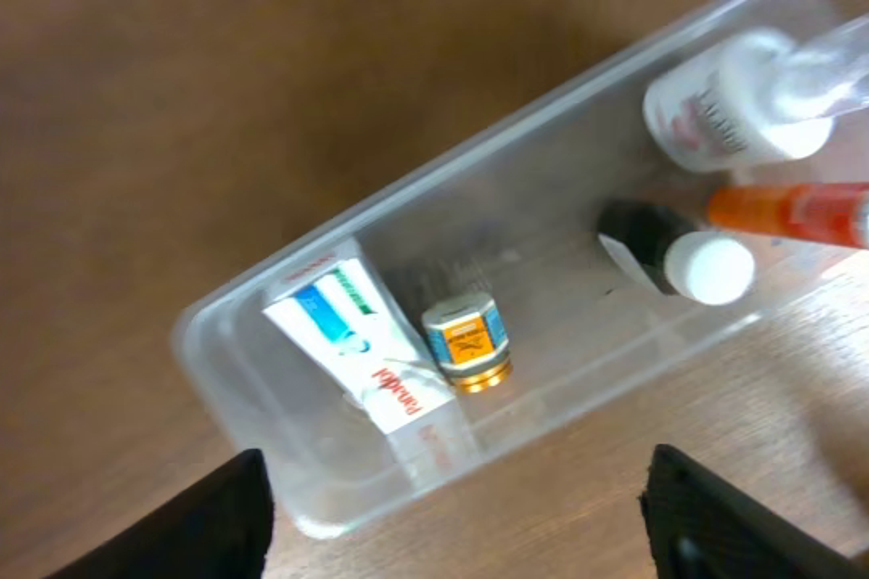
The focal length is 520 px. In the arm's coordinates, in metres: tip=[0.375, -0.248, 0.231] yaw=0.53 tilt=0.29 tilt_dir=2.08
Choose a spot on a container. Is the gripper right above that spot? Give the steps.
Container: pixel (499, 206)
Going straight down, the gripper lands at: (459, 282)
Offset right in the picture ≈ 0.024 m
Offset up in the picture ≈ 0.047 m
Picture right, in the arm's axes = (cos(yaw), sin(yaw)) = (cos(0.53), sin(0.53)) = (0.863, 0.506)
Picture up, in the arm's axes = (-sin(yaw), cos(yaw)) = (-0.506, 0.863)
Move = offset right × picture right + offset up × picture up = 0.024 × (0.863, 0.506) + 0.047 × (-0.506, 0.863) = (-0.003, 0.053) m
New position = tip + move = (0.375, -0.248) + (-0.003, 0.053) = (0.372, -0.195) m
Length of the move = √((-0.003)² + 0.053²) = 0.053 m
Lined up (within 0.02 m)? 0.053 ≥ 0.02, so no
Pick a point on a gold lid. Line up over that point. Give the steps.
Gold lid: pixel (470, 385)
Going straight down, the gripper lands at: (459, 282)
Offset right in the picture ≈ 0.007 m
Offset up in the picture ≈ -0.057 m
Picture right, in the arm's axes = (cos(yaw), sin(yaw)) = (cos(0.53), sin(0.53)) = (0.863, 0.506)
Picture up, in the arm's axes = (-sin(yaw), cos(yaw)) = (-0.506, 0.863)
Move = offset right × picture right + offset up × picture up = 0.007 × (0.863, 0.506) + (-0.057) × (-0.506, 0.863) = (0.035, -0.046) m
New position = tip + move = (0.375, -0.248) + (0.035, -0.046) = (0.410, -0.294) m
Length of the move = √(0.035² + (-0.046)²) = 0.058 m
Lined up already (within 0.02 m)? 0.058 ≥ 0.02, so no
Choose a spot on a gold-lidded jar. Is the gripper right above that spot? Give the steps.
Gold-lidded jar: pixel (464, 327)
Going straight down, the gripper lands at: (459, 282)
Offset right in the picture ≈ 0.003 m
Offset up in the picture ≈ -0.020 m
Picture right, in the arm's axes = (cos(yaw), sin(yaw)) = (cos(0.53), sin(0.53)) = (0.863, 0.506)
Picture up, in the arm's axes = (-sin(yaw), cos(yaw)) = (-0.506, 0.863)
Move = offset right × picture right + offset up × picture up = 0.003 × (0.863, 0.506) + (-0.020) × (-0.506, 0.863) = (0.013, -0.016) m
New position = tip + move = (0.375, -0.248) + (0.013, -0.016) = (0.388, -0.264) m
Length of the move = √(0.013² + (-0.016)²) = 0.021 m
Lined up (within 0.02 m)? 0.021 ≥ 0.02, so no
